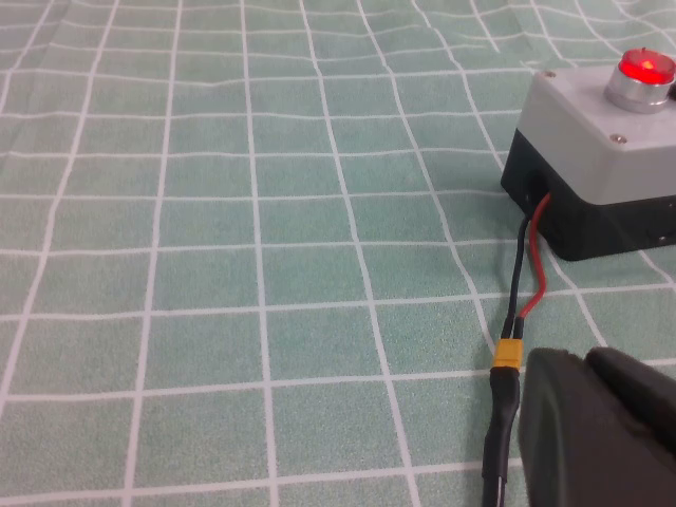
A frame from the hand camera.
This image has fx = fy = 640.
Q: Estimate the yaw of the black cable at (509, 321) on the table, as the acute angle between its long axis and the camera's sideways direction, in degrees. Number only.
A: 73
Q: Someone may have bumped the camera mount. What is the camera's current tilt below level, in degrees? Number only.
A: 43
